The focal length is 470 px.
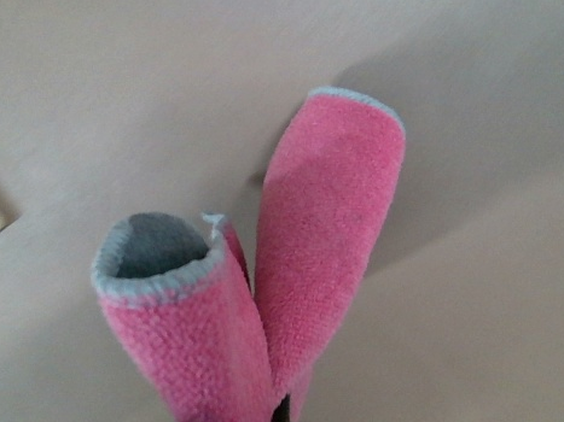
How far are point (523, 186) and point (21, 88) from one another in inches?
10.91

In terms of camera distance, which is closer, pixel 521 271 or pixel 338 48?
pixel 338 48

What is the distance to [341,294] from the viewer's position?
0.515 feet

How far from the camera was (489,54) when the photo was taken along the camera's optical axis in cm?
23.1

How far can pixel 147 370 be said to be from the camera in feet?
0.31

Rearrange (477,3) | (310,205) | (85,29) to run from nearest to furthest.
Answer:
1. (310,205)
2. (477,3)
3. (85,29)

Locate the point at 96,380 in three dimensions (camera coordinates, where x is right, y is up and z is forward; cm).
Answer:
(-12.7, -11.6, 31.7)

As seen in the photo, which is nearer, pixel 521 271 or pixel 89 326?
pixel 521 271

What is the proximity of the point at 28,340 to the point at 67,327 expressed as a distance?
0.03 m

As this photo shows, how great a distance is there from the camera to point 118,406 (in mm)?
323

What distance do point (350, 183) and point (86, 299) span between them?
7.95 inches

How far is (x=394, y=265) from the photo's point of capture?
0.27 metres

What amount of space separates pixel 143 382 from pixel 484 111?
0.888 ft

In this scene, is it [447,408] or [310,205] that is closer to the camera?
[310,205]

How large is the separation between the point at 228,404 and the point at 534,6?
22.8cm

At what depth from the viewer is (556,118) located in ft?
0.78

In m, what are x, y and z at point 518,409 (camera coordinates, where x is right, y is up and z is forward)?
(0.156, -0.131, 0.296)

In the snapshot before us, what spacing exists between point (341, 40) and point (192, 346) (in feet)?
0.61

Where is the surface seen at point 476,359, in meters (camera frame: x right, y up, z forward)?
(0.123, -0.095, 0.288)

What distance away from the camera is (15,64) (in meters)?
0.25

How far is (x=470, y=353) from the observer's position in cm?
28.7

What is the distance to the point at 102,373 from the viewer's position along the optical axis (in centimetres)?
31.4

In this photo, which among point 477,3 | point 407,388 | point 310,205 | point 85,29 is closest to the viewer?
point 310,205
